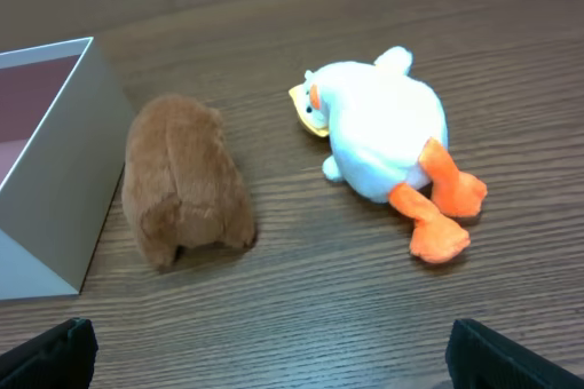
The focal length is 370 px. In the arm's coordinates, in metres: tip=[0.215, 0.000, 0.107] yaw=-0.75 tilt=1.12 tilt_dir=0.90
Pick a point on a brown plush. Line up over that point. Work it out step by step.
Brown plush: at (186, 201)
Spot straight below the gripper: below the picture
Error right in the picture: about -0.056 m
Error up in the picture: about 0.102 m
Picture right, in the arm's axes = (cos(yaw), sin(yaw)) = (cos(-0.75), sin(-0.75)) = (0.732, -0.682)
Picture up, in the arm's axes = (-sin(yaw), cos(yaw)) = (0.682, 0.732)
Move = error right * picture right + error up * picture up = -0.056 * (0.732, -0.682) + 0.102 * (0.682, 0.732) = (0.029, 0.113) m
Target = tip + move = (0.215, 0.000) + (0.029, 0.113) = (0.244, 0.113) m
Distance to move = sqrt(0.029^2 + 0.113^2) = 0.117 m
Already lined up (within 0.02 m)? 0.117 >= 0.02, so no
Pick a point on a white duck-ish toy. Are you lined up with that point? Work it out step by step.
White duck-ish toy: at (364, 104)
Spot straight below the gripper: below the picture
Error right in the picture: about 0.053 m
Error up in the picture: about 0.163 m
Picture right, in the arm's axes = (cos(yaw), sin(yaw)) = (cos(-0.75), sin(-0.75)) = (0.732, -0.682)
Picture up, in the arm's axes = (-sin(yaw), cos(yaw)) = (0.682, 0.732)
Move = error right * picture right + error up * picture up = 0.053 * (0.732, -0.682) + 0.163 * (0.682, 0.732) = (0.150, 0.083) m
Target = tip + move = (0.215, 0.000) + (0.150, 0.083) = (0.365, 0.083) m
Distance to move = sqrt(0.150^2 + 0.083^2) = 0.171 m
Lined up (within 0.02 m)? 0.171 >= 0.02, so no
